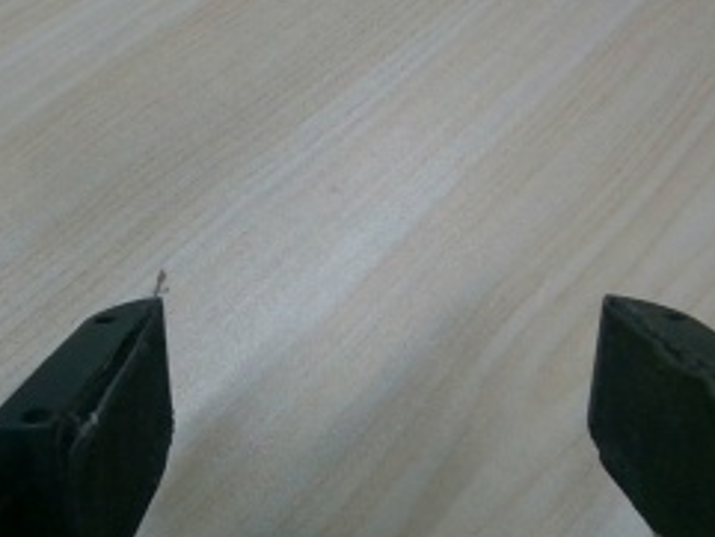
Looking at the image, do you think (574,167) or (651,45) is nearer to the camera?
(574,167)

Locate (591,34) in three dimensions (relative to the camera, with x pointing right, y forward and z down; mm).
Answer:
(63, 179, -64)

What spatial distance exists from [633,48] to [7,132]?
0.160 metres

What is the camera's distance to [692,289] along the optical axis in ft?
0.483

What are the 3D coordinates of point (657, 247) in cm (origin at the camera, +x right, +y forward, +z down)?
(6.9, 15.1, -0.5)

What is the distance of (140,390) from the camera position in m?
0.082

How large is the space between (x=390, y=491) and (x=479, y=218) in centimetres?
6.4

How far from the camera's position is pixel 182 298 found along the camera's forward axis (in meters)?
0.131

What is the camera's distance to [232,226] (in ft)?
0.458

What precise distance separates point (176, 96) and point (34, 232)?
0.152ft

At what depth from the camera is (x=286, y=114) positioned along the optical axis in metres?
0.154

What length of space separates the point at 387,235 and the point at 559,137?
53 mm

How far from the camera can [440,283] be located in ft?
0.460

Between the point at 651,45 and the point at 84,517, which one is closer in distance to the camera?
the point at 84,517

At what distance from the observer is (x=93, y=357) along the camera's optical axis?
2.97 inches

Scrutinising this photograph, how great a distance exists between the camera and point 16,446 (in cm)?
6.2

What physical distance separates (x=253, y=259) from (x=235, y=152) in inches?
1.09

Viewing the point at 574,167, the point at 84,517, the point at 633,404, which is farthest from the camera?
the point at 574,167

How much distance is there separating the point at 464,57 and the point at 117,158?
9.1 centimetres

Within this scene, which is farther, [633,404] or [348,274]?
[348,274]

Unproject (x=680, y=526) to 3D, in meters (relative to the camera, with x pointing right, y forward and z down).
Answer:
(0.039, 0.077, 0.031)

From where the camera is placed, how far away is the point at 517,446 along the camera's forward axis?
12.7 centimetres

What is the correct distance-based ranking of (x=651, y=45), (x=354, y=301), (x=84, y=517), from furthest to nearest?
(x=651, y=45)
(x=354, y=301)
(x=84, y=517)
